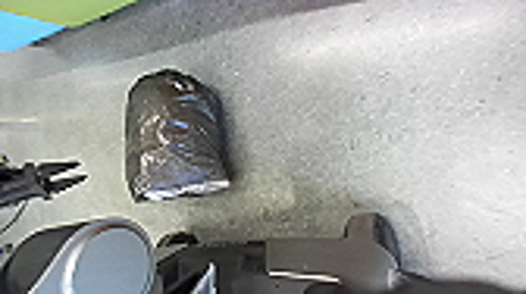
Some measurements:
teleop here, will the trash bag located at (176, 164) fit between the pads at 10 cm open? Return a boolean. false
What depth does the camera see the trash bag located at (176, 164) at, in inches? approx. 25.4 in
